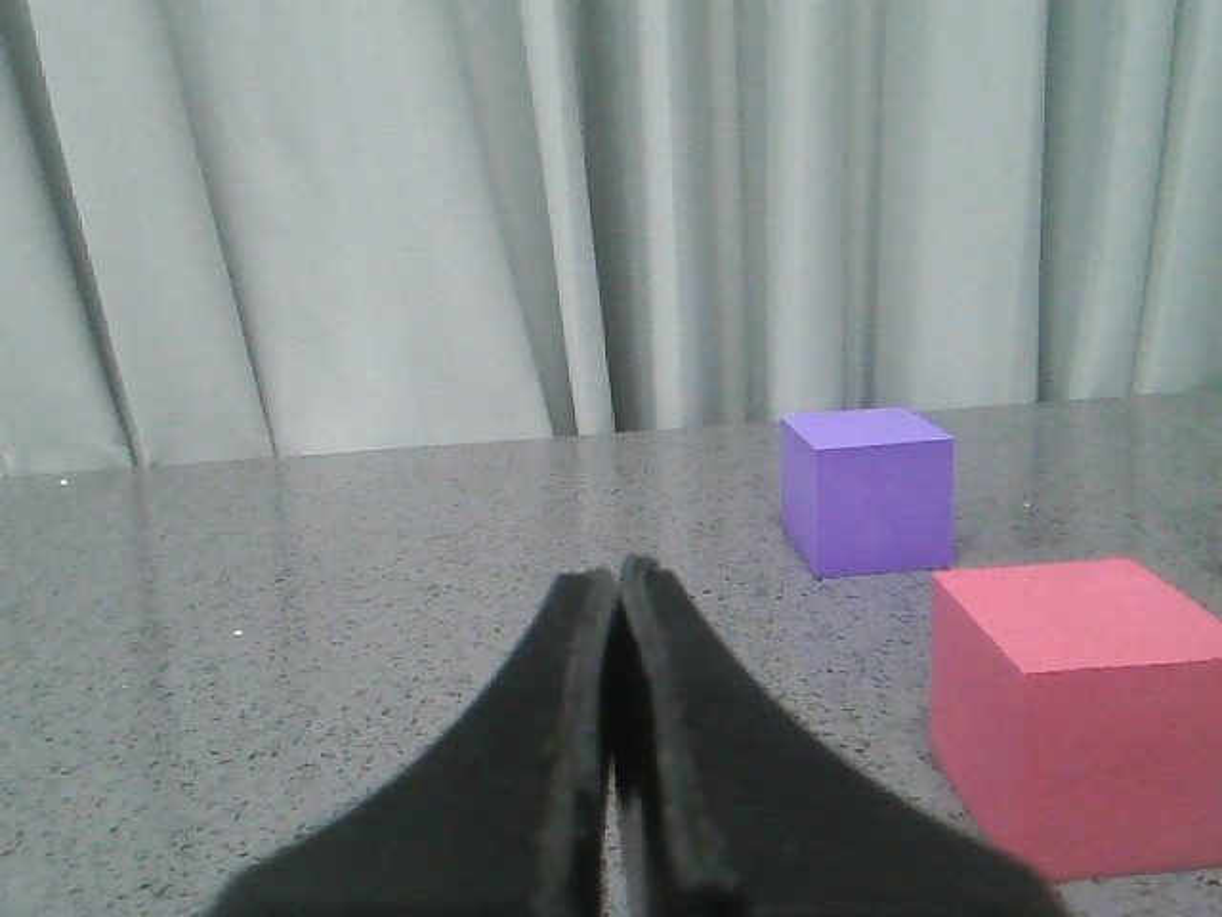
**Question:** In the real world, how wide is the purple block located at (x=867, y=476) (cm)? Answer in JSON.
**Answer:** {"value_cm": 7.8}

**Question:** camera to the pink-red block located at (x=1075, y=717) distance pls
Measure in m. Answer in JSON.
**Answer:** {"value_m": 0.224}

